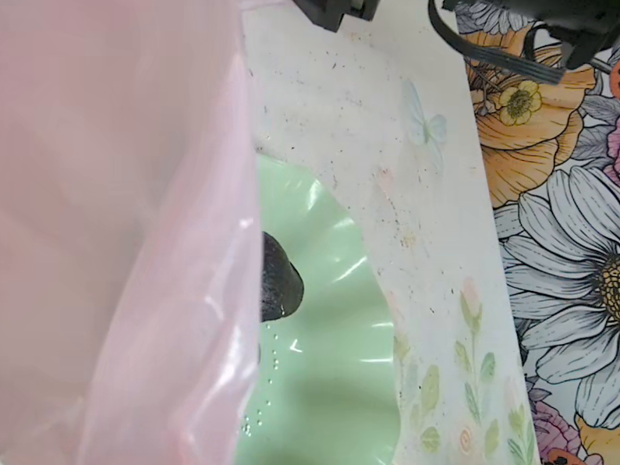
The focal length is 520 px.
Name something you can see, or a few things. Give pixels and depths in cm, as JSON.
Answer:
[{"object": "dish", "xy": [336, 405], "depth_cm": 39.2}]

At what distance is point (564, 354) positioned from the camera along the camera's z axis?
0.826m

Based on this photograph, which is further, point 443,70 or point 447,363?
point 443,70

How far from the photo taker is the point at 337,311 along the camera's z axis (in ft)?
1.329

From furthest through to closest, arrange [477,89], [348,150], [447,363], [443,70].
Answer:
[477,89] → [443,70] → [447,363] → [348,150]

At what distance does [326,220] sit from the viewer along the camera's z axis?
0.385 meters

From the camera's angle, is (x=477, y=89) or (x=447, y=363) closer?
(x=447, y=363)

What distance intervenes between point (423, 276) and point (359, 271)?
0.743ft

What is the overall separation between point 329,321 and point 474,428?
315mm

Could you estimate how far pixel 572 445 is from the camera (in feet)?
2.681

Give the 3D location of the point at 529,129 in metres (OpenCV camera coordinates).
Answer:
(0.308, -0.145, 0.865)

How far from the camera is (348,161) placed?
535mm

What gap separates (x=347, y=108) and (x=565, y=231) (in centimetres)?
43.0

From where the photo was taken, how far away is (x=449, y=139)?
2.432ft

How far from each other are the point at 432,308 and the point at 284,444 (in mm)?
289

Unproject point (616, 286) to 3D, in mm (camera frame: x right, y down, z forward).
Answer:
(381, 63, 798)

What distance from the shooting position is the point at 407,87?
2.208 feet

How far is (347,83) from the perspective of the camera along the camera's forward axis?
56.4cm
